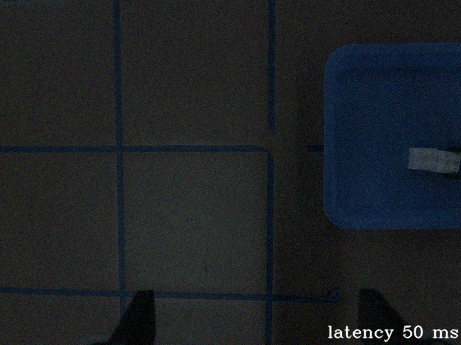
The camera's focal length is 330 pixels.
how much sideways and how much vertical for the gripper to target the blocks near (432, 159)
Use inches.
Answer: right by 10.9 in / up by 1.6 in
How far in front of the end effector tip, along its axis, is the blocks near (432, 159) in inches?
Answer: 13.3 in
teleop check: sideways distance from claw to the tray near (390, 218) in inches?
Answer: right by 8.5 in
